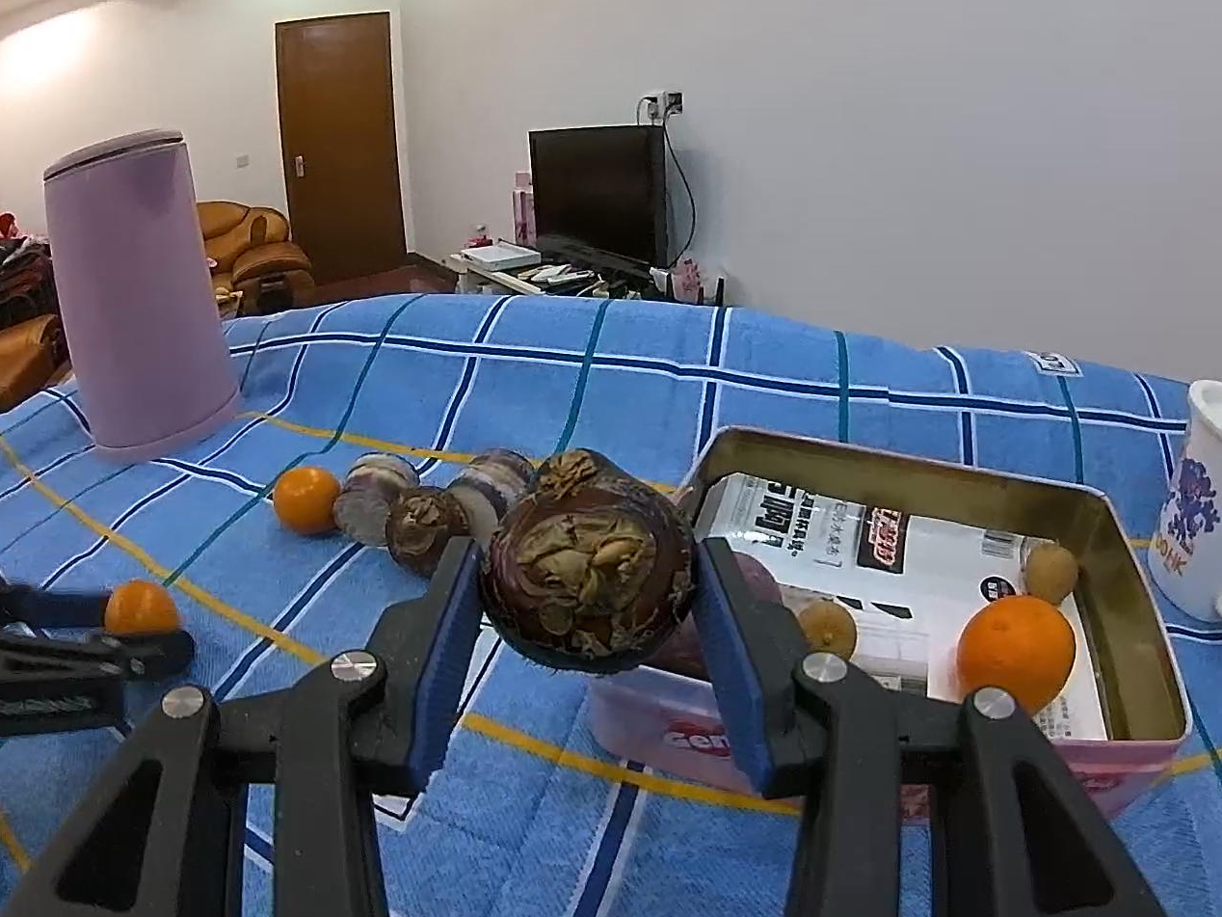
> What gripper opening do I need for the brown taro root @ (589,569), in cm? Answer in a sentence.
In reality, the brown taro root @ (589,569) is 3.9 cm wide.
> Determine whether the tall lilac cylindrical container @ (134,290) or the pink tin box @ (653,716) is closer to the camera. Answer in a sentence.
Weighing the tall lilac cylindrical container @ (134,290) against the pink tin box @ (653,716) for camera distance, the nearer is the pink tin box.
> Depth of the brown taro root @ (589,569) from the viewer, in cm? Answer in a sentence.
From the viewpoint of this photo, the brown taro root @ (589,569) is 10.3 cm away.
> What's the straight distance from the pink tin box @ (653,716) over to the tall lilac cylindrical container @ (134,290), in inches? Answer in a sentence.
The actual distance between the pink tin box @ (653,716) and the tall lilac cylindrical container @ (134,290) is close to 15.8 in.
